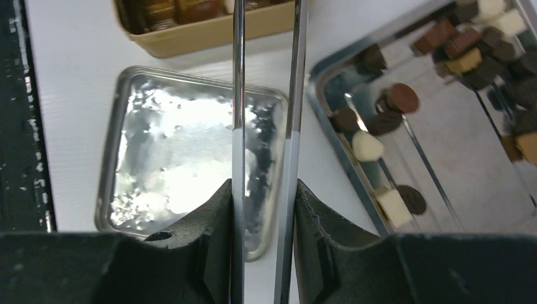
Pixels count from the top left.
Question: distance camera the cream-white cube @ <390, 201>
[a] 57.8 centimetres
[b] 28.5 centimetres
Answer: b

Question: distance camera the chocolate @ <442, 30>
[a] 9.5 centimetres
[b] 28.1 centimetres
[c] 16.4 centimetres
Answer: b

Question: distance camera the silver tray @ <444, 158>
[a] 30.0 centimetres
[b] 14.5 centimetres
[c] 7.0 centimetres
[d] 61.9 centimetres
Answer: a

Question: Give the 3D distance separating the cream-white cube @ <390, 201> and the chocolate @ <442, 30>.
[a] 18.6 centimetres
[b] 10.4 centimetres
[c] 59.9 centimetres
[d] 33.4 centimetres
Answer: a

